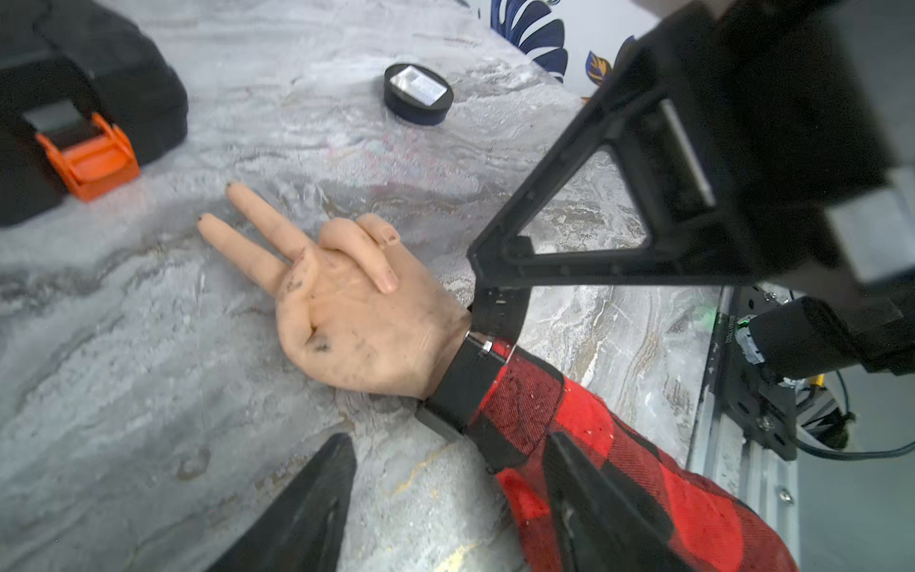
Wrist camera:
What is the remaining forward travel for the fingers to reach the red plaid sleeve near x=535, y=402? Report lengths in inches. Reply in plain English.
Projected onto the approach axis, the distance from the fingertips to the red plaid sleeve near x=535, y=402 comes to 2.0 inches.
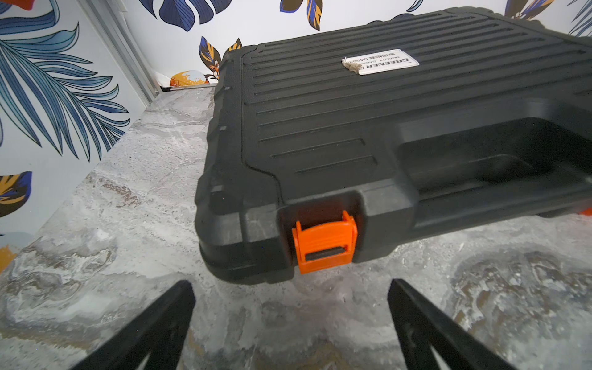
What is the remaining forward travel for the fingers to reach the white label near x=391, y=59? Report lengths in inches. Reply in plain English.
Projected onto the approach axis, the distance from the fingertips to the white label near x=391, y=59 comes to 6.6 inches.
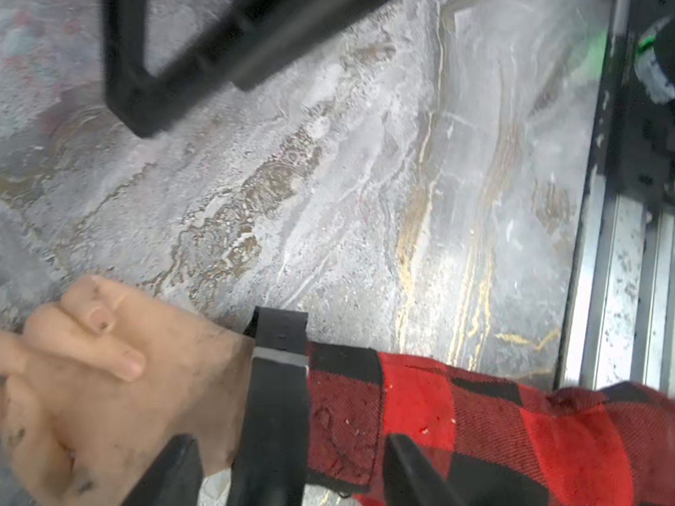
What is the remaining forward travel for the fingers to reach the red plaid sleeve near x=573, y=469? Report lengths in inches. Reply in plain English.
Projected onto the approach axis, the distance from the fingertips to the red plaid sleeve near x=573, y=469 comes to 1.6 inches.
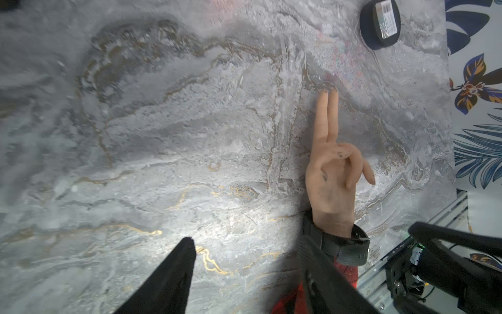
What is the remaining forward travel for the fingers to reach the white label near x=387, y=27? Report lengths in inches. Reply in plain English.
Projected onto the approach axis, the distance from the fingertips to the white label near x=387, y=27 comes to 11.4 inches.
